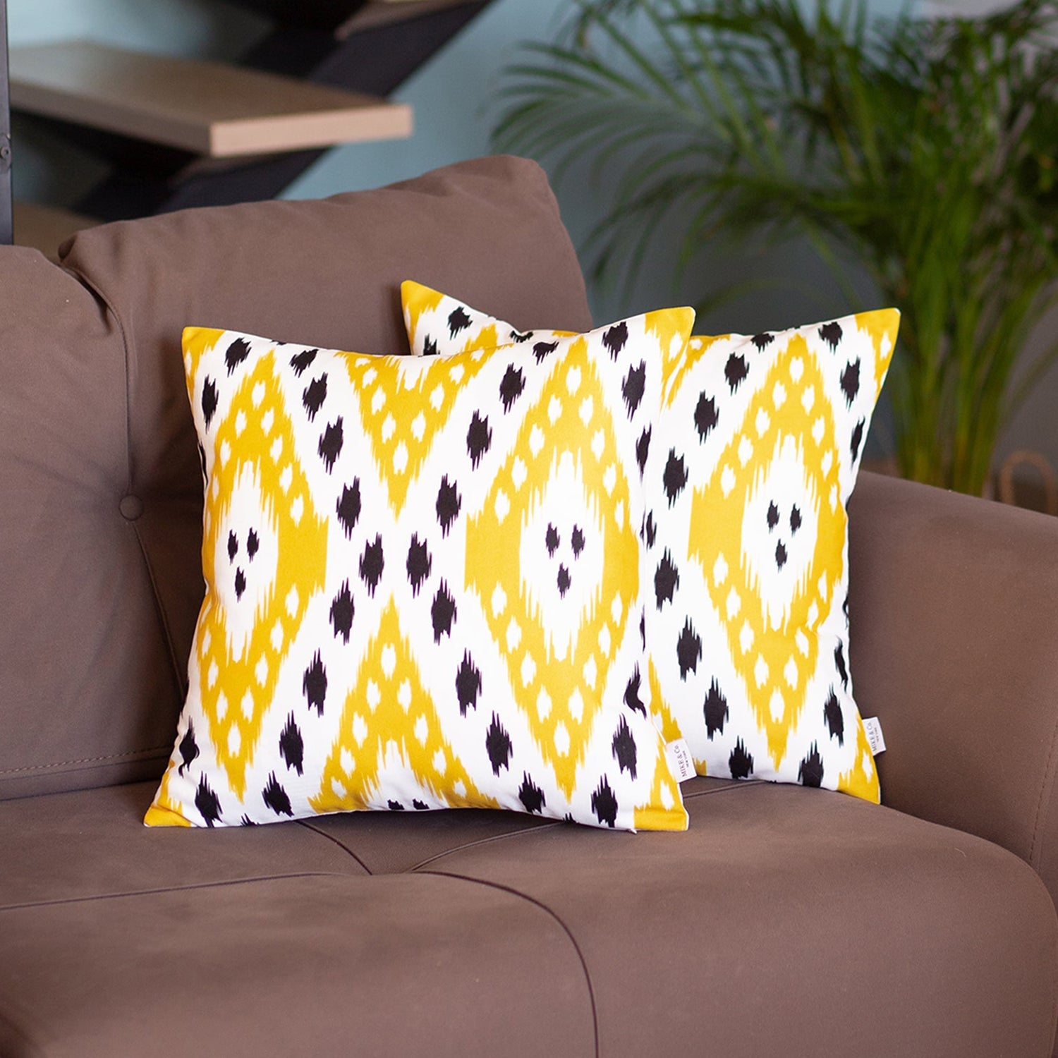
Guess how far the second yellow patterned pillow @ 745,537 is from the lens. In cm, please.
202.2
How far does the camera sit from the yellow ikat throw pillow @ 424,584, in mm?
1887
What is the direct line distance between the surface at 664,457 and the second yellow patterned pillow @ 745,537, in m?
0.101
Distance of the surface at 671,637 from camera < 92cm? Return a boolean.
False
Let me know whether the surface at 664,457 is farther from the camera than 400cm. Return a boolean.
False
